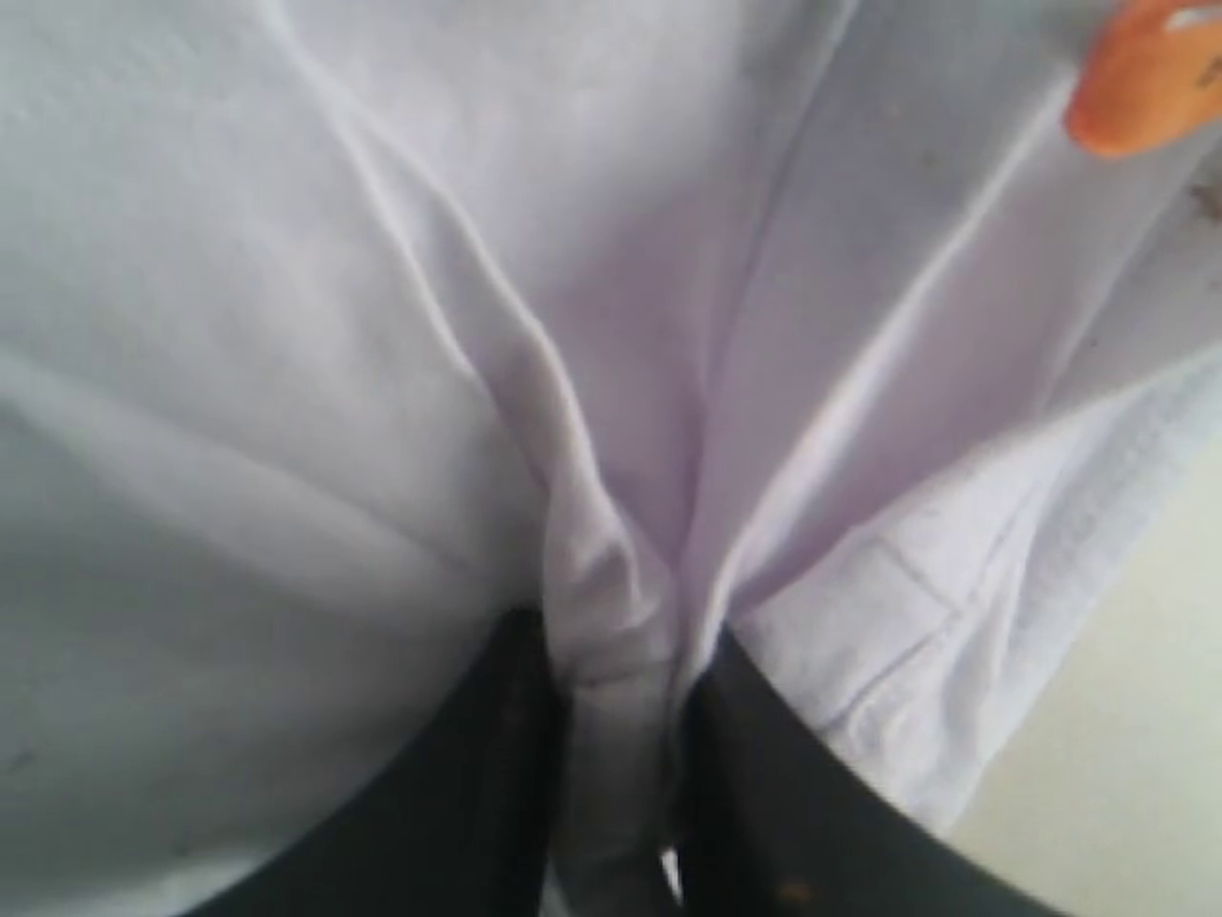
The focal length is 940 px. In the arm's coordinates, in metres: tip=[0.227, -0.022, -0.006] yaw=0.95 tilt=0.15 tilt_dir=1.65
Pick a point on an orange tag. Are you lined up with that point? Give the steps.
Orange tag: at (1152, 85)
Going straight down, the gripper lands at: (619, 685)
Gap right in the picture: about 0.061 m
Gap up in the picture: about 0.075 m
Picture right, in the arm's axes = (cos(yaw), sin(yaw)) = (cos(0.95), sin(0.95)) = (0.582, 0.813)
Picture up, in the arm's axes = (-sin(yaw), cos(yaw)) = (-0.813, 0.582)
Move = gap right * picture right + gap up * picture up = 0.061 * (0.582, 0.813) + 0.075 * (-0.813, 0.582) = (-0.025, 0.093) m
Goal = tip + move = (0.227, -0.022) + (-0.025, 0.093) = (0.202, 0.071) m
Distance to move = sqrt((-0.025)^2 + 0.093^2) = 0.096 m
Lined up (within 0.02 m)? 0.096 >= 0.02, so no
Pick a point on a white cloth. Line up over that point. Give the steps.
White cloth: at (673, 319)
Going straight down, the gripper lands at: (619, 685)
Gap right in the picture: about 0.006 m
Gap up in the picture: about 0.046 m
Picture right, in the arm's axes = (cos(yaw), sin(yaw)) = (cos(0.95), sin(0.95)) = (0.582, 0.813)
Picture up, in the arm's axes = (-sin(yaw), cos(yaw)) = (-0.813, 0.582)
Move = gap right * picture right + gap up * picture up = 0.006 * (0.582, 0.813) + 0.046 * (-0.813, 0.582) = (-0.034, 0.032) m
Goal = tip + move = (0.227, -0.022) + (-0.034, 0.032) = (0.193, 0.010) m
Distance to move = sqrt((-0.034)^2 + 0.032^2) = 0.047 m
Lined up before moving (within 0.02 m)? 0.047 >= 0.02, so no
